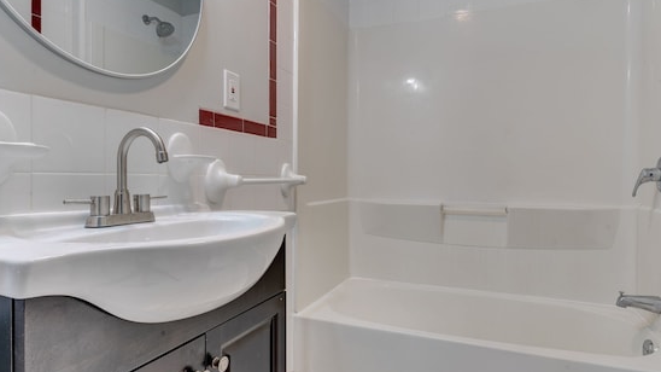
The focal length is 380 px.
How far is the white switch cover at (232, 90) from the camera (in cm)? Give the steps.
Opposite edges: (231, 71), (231, 110)
Actual span ≈ 13.0 cm
Span in pixels = 110 - 71 = 39 px
Distance from the camera = focal length × actual span / span in pixels = 380 × 13.0 / 39 = 126.7 cm
